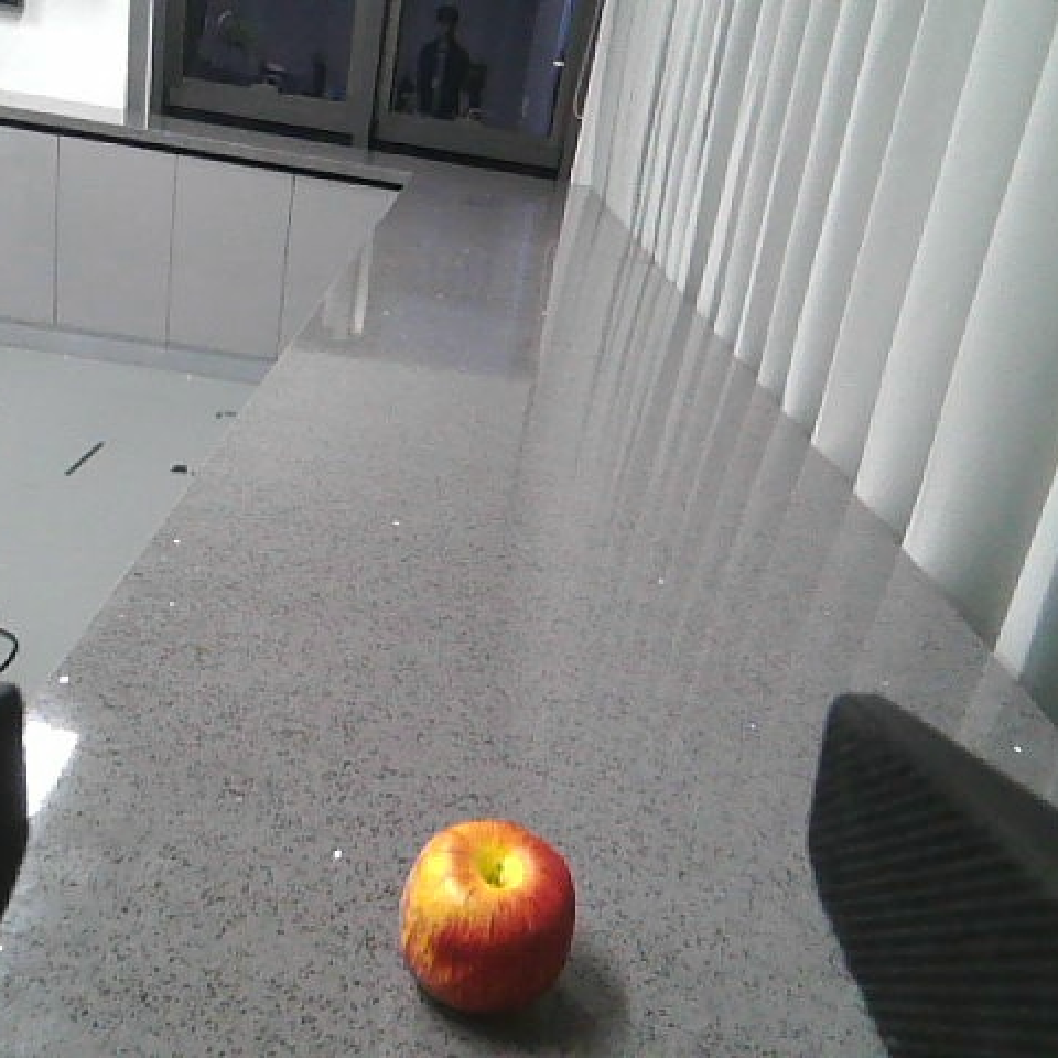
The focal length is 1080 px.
1. need width of the apple @ (490, 913)
[mm] Leave out the unit.
69
2. Give the depth of the apple @ (490, 913) relative to the camera. [mm] Leave out the unit.
428
